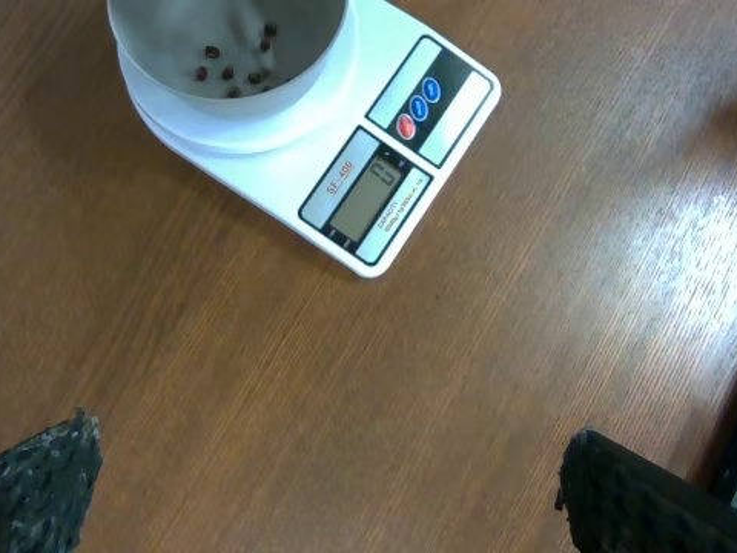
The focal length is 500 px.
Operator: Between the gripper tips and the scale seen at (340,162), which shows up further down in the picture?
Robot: the gripper tips
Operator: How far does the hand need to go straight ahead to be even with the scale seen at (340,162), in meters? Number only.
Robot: 0.227
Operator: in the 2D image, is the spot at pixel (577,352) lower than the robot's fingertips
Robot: no
